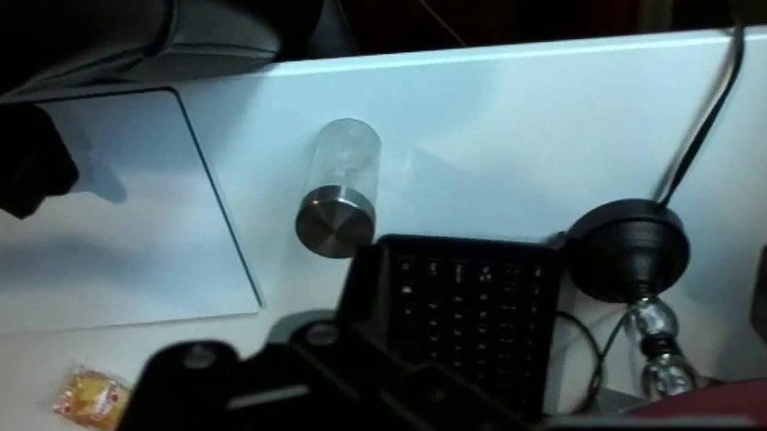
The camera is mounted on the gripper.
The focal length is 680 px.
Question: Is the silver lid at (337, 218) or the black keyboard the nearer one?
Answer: the silver lid

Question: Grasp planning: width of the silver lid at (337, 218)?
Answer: 0.044 meters

